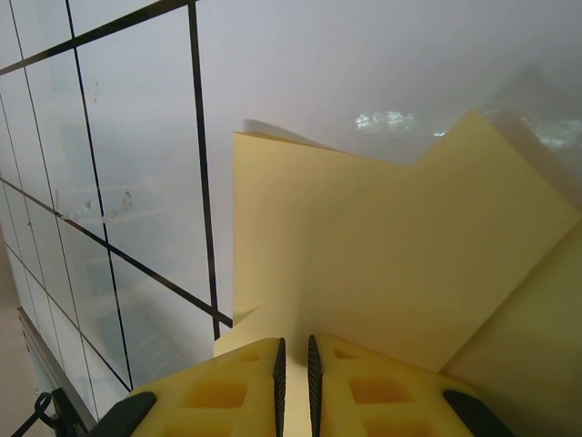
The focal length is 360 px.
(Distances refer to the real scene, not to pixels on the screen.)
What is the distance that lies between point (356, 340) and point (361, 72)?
5.8cm

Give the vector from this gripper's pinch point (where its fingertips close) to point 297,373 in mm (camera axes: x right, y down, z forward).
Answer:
(0, 9, 9)

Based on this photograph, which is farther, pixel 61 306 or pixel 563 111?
pixel 61 306

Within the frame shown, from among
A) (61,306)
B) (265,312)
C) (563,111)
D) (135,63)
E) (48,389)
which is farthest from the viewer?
(48,389)

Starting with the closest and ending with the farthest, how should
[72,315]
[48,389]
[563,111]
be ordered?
[563,111] < [72,315] < [48,389]

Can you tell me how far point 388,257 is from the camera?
72 mm

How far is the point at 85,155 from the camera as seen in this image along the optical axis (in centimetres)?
18.8

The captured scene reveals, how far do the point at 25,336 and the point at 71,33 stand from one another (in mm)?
581

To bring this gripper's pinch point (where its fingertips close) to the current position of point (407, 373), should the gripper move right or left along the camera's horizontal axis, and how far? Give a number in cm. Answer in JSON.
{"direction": "right", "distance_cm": 2.1}

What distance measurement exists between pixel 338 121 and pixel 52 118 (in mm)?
212

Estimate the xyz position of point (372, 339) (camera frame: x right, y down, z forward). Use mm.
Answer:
(18, 26, 80)

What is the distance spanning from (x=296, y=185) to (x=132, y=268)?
124 mm

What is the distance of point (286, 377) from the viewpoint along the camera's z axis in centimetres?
10.6

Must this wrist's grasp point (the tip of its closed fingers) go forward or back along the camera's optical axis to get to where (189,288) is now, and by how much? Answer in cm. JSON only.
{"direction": "forward", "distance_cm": 4.5}

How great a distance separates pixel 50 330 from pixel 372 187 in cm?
44.6

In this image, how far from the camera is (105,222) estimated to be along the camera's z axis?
18.9cm

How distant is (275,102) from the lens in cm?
8.6

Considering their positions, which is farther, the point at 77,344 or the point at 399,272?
the point at 77,344

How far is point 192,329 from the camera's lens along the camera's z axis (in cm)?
14.4

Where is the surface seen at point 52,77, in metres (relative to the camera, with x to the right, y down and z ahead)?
(-0.133, -0.080, 0.198)

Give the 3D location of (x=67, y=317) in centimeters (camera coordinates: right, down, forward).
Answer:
(-19.6, 8.3, 31.3)

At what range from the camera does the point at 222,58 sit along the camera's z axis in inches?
3.76

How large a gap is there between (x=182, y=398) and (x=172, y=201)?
3.27 inches

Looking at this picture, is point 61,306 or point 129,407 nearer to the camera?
point 129,407

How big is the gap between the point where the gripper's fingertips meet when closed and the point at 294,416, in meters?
0.03

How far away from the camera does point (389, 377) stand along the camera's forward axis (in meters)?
0.07

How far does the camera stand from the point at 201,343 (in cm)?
14.2
